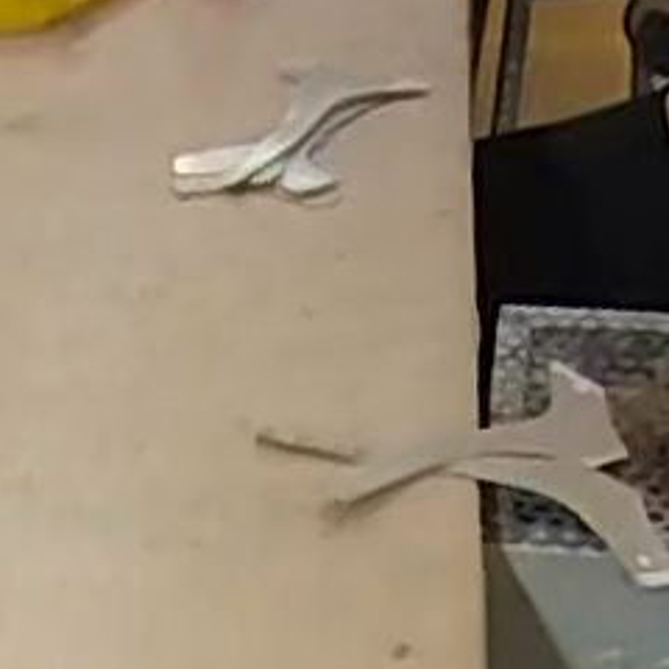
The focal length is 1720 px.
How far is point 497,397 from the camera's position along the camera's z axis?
0.795m

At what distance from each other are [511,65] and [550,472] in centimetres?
165.9

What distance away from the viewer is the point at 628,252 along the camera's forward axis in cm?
130.3

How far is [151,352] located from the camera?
80.6cm

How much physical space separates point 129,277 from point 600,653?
30.7 cm

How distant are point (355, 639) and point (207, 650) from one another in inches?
2.11

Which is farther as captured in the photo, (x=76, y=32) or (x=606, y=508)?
(x=76, y=32)

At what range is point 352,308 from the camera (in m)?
0.851

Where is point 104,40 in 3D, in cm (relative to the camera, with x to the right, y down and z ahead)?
(-15.9, -20.3, 119.1)

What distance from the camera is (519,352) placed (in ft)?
2.732

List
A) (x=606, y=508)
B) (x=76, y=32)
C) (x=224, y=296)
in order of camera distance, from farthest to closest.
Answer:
(x=76, y=32), (x=224, y=296), (x=606, y=508)

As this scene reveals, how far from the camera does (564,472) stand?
72.5 cm

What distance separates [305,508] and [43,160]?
0.468 metres

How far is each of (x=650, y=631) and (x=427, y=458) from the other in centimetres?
11.7

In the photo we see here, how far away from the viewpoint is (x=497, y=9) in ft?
7.685

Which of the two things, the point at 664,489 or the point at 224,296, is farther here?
the point at 224,296

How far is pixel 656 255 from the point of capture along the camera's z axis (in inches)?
51.50

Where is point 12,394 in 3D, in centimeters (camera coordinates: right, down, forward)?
(-14.8, 2.8, 78.6)

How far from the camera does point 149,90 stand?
1.172 meters

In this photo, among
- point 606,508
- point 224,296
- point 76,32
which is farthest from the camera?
point 76,32

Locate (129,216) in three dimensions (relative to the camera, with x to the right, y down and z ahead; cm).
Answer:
(-11.4, -6.6, 95.4)

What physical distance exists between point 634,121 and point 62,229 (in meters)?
0.579
